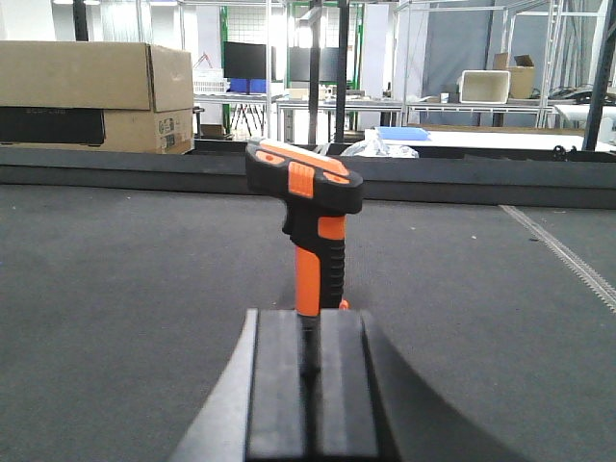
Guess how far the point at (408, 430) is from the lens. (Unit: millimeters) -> 75 mm, roughly.
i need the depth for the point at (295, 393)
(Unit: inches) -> Around 3.4 in.
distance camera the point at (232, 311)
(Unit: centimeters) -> The depth is 51.2 cm.
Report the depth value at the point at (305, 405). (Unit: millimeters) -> Looks like 111 mm.
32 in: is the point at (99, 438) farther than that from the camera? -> no
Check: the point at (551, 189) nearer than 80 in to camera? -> yes
